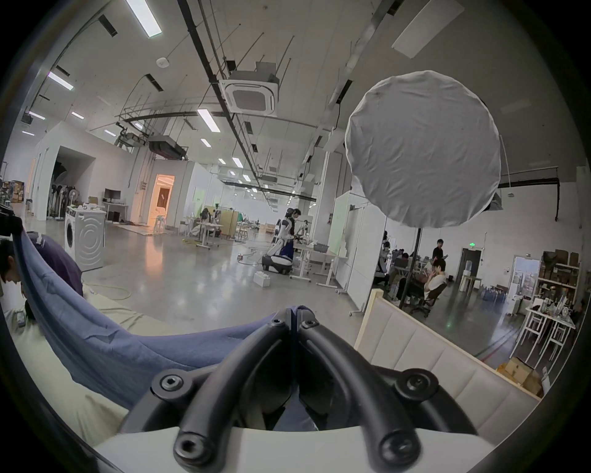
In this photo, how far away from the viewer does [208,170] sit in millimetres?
6908

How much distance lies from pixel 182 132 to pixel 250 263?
233.06 inches

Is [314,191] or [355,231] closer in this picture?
[355,231]

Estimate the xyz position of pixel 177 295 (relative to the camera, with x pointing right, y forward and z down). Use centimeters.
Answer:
(-152.5, 184.4, 76.1)

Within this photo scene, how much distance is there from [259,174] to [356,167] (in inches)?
290.78

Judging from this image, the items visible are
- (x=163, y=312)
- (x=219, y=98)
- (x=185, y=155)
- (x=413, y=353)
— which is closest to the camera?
(x=413, y=353)

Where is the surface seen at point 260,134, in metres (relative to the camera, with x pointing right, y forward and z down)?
(-1.437, 6.253, -4.180)

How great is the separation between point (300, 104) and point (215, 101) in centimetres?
258.0

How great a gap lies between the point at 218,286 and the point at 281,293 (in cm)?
103.6

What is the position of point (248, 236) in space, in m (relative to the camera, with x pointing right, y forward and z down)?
(-1.863, 6.773, -0.017)

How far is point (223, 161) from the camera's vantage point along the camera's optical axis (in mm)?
6991

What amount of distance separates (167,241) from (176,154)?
3661mm

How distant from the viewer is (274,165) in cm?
755.4

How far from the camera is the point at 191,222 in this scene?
5809 mm

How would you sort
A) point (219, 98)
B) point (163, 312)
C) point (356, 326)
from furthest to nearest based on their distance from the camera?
point (219, 98), point (356, 326), point (163, 312)

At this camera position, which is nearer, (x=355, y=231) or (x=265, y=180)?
(x=355, y=231)

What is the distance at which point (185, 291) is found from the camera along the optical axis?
2.035 metres

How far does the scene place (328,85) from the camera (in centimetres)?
344.9

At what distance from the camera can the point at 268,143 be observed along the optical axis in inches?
265.99

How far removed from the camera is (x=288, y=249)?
4.163 m

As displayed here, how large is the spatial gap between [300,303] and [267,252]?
1.776 m

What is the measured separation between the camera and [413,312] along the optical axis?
2715 millimetres

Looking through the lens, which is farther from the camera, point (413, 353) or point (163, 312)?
point (163, 312)
